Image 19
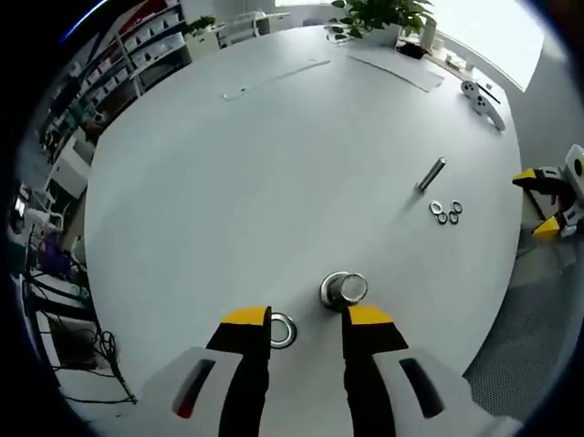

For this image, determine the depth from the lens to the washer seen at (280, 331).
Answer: 159 millimetres
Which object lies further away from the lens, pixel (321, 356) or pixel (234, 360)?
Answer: Pixel (321, 356)
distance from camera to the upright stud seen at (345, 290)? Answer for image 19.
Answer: 110 millimetres
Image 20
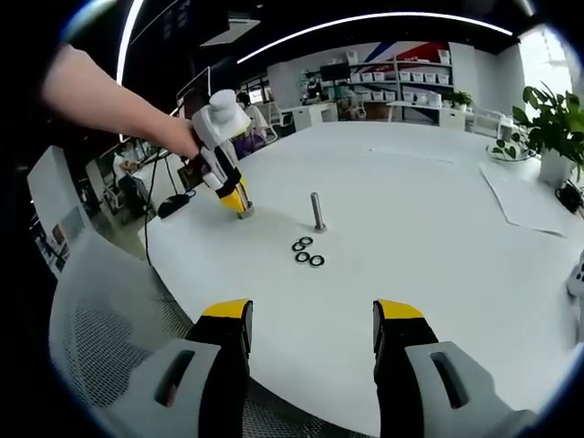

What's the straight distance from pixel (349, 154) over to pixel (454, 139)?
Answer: 502 millimetres
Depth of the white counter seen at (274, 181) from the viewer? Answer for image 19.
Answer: 224 millimetres
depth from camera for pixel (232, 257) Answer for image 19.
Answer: 190 millimetres
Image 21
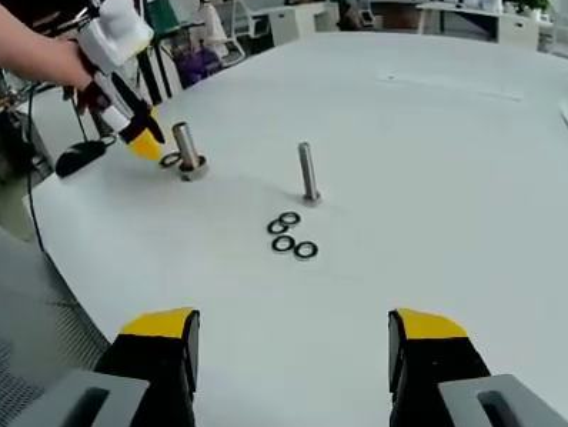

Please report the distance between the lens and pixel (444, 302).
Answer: 181 millimetres
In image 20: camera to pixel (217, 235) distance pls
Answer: 325 millimetres
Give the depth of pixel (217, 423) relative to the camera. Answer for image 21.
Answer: 146 millimetres
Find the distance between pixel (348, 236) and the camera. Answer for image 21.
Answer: 245 millimetres
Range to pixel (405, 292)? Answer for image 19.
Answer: 167 millimetres
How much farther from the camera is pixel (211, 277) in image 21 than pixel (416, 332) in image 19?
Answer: 88 millimetres
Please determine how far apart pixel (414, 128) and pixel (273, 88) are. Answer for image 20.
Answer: 5829 millimetres
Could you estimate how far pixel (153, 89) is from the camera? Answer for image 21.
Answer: 857 millimetres
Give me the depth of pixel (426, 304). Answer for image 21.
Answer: 184 millimetres
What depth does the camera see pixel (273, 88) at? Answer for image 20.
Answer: 5036 millimetres
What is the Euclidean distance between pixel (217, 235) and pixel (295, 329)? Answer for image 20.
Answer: 230 millimetres
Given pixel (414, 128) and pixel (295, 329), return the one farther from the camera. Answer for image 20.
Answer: Pixel (414, 128)
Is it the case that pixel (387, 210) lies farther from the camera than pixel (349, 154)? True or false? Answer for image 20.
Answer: False
